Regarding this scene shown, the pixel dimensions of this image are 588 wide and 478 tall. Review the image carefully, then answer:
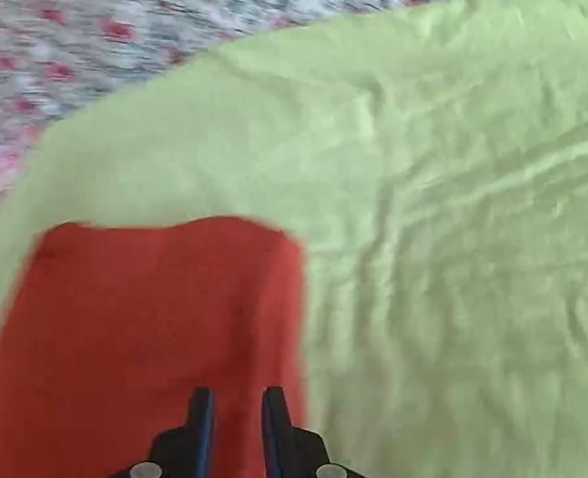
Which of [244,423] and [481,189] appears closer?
[244,423]

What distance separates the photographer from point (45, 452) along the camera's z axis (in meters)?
0.16

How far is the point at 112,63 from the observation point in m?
0.45

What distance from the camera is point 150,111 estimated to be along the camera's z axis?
41.8 centimetres

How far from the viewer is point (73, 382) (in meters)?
0.19

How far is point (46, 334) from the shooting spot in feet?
0.70

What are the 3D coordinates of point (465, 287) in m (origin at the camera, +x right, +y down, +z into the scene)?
(0.089, 0.022, 0.189)

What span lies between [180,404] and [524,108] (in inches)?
11.32

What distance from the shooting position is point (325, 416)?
6.82 inches

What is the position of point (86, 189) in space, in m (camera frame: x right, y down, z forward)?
(-0.228, -0.062, 0.395)

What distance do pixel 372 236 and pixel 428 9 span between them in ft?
0.83

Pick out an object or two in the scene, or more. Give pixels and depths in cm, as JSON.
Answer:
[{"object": "garment", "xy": [143, 337], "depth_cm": 19.3}]

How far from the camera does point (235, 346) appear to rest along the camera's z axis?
169mm

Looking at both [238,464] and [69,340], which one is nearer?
[238,464]

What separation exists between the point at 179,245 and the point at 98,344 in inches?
2.99

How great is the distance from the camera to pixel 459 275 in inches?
7.71

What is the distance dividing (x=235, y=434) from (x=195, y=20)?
17.23 inches

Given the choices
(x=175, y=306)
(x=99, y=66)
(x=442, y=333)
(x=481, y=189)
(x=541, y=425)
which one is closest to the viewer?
(x=541, y=425)
